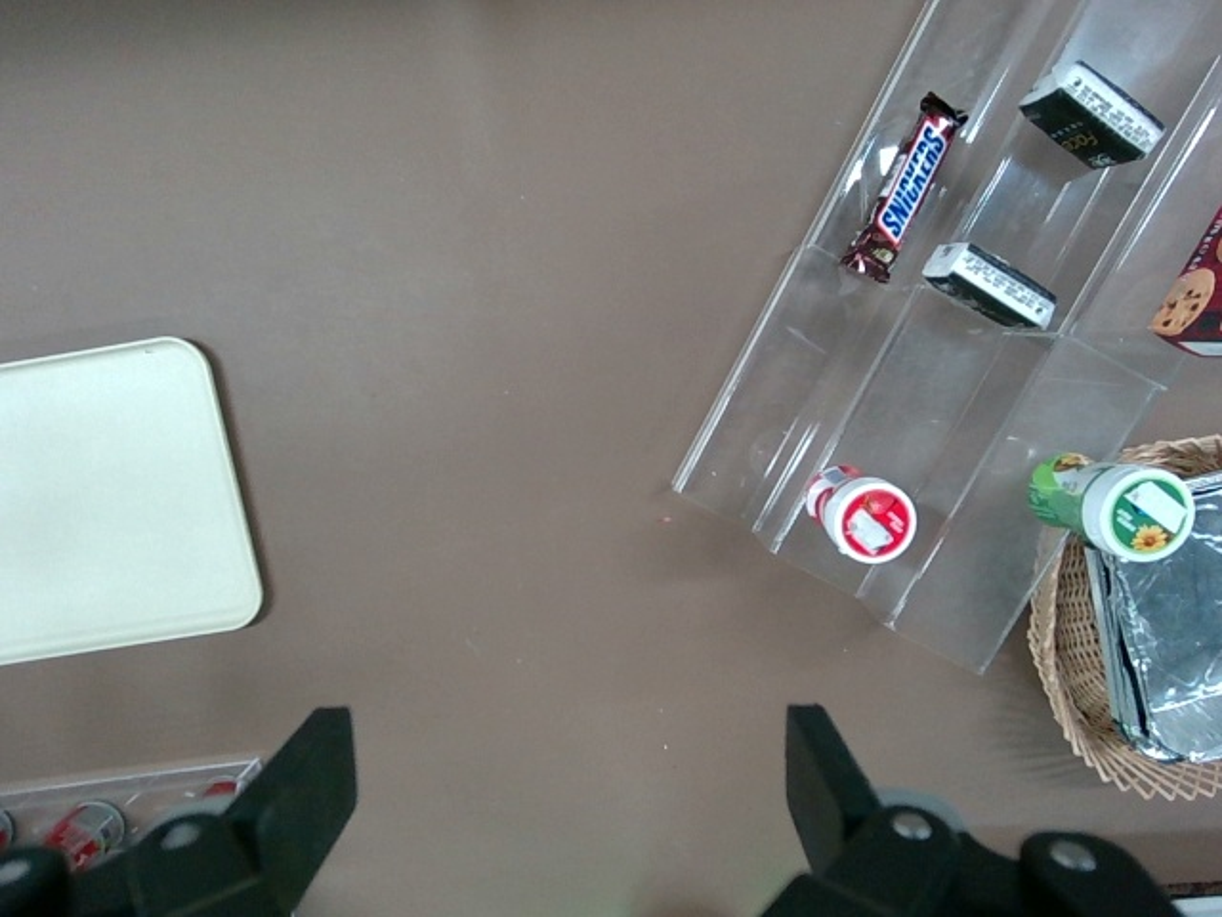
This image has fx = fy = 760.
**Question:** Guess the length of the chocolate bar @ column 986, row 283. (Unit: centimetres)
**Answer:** 8.4 cm

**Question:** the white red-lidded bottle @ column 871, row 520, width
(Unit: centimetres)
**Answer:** 4.7 cm

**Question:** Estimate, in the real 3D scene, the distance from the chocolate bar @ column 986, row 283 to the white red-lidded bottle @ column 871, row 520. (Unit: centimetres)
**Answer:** 17.2 cm

